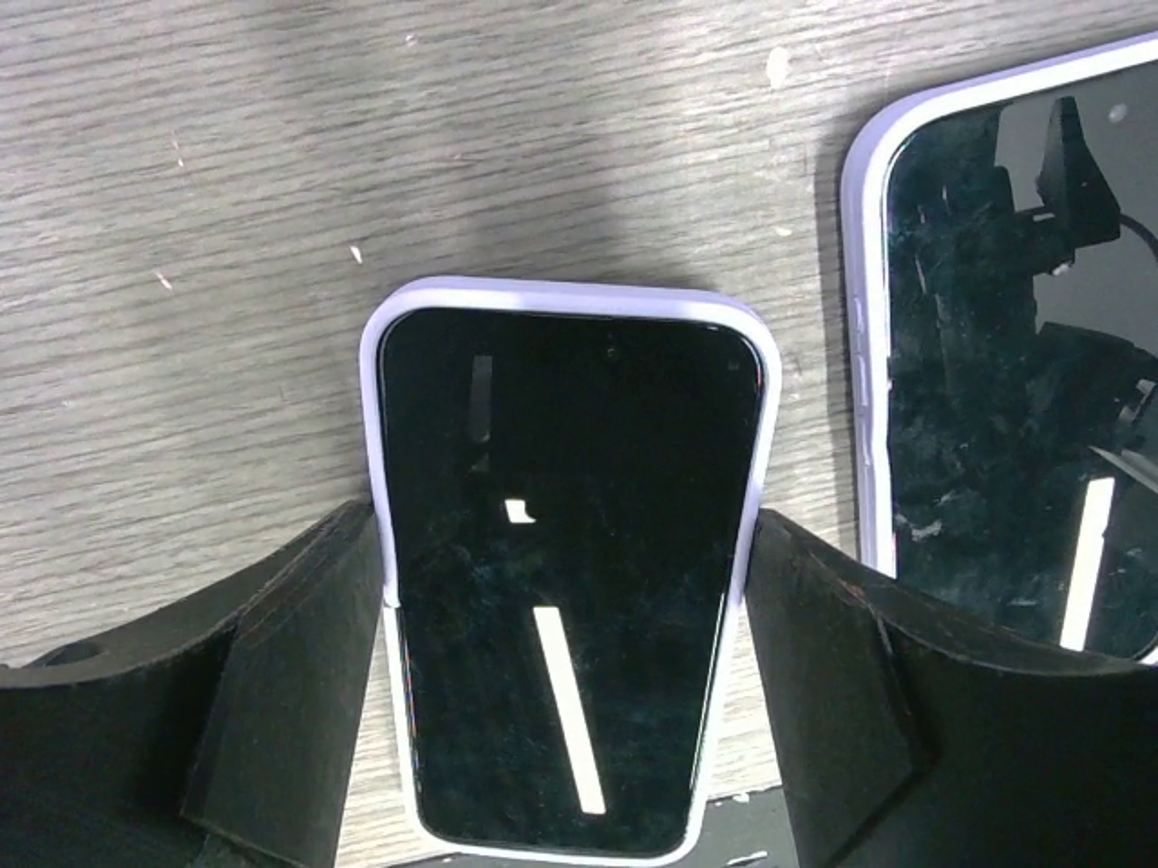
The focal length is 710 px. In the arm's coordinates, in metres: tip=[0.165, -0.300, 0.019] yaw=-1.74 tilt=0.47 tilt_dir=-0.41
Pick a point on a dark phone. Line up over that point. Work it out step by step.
Dark phone: at (569, 452)
Going straight down, the gripper lands at: (564, 524)
Offset right in the picture ~ -0.001 m
Offset up in the picture ~ 0.022 m
Picture right, in the arm's axes = (cos(yaw), sin(yaw)) = (cos(-1.74), sin(-1.74)) = (-0.168, -0.986)
Picture up, in the arm's axes = (-sin(yaw), cos(yaw)) = (0.986, -0.168)
Move = offset right * picture right + offset up * picture up = -0.001 * (-0.168, -0.986) + 0.022 * (0.986, -0.168) = (0.022, -0.003) m
New position = tip + move = (0.165, -0.300) + (0.022, -0.003) = (0.187, -0.303) m
Length of the move = sqrt(0.022**2 + (-0.003)**2) = 0.022 m
Lined up to begin with (within 0.02 m)? 0.022 >= 0.02, so no
